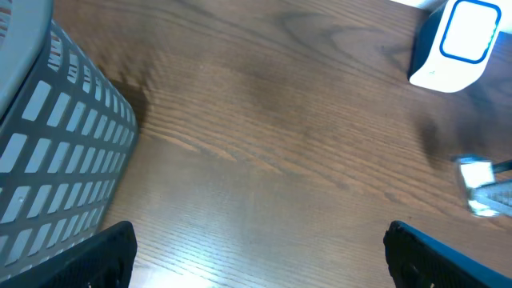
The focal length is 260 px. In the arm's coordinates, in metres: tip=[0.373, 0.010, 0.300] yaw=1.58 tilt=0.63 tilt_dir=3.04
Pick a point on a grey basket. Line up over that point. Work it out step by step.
Grey basket: at (68, 124)
Where the gripper would land: (239, 200)
Error right in the image ≈ -0.141 m
Error up in the image ≈ 0.067 m
Image right, in the arm's axes = (cos(yaw), sin(yaw)) = (cos(1.58), sin(1.58)) = (-0.009, 1.000)
Image up, in the arm's axes = (-sin(yaw), cos(yaw)) = (-1.000, -0.009)
Move = error right × image right + error up × image up = -0.141 × (-0.009, 1.000) + 0.067 × (-1.000, -0.009) = (-0.066, -0.142) m
New position = tip + move = (0.373, 0.010) + (-0.066, -0.142) = (0.307, -0.132) m
Length of the move = √((-0.066)² + (-0.142)²) = 0.157 m
Lined up already (within 0.02 m)? 0.157 ≥ 0.02, so no
